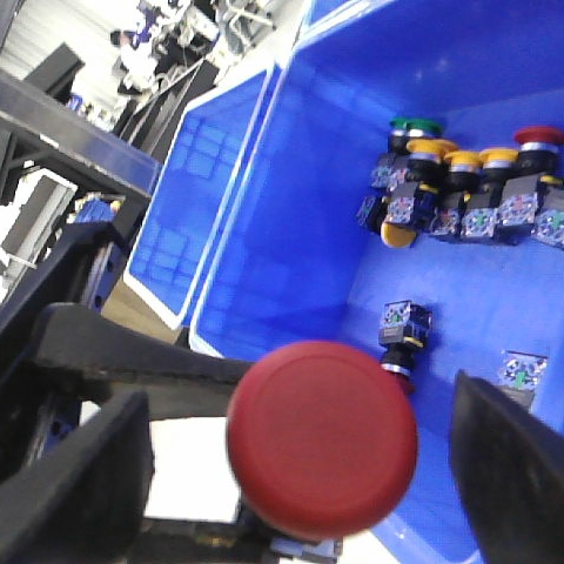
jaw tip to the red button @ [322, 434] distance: 0.8 centimeters.
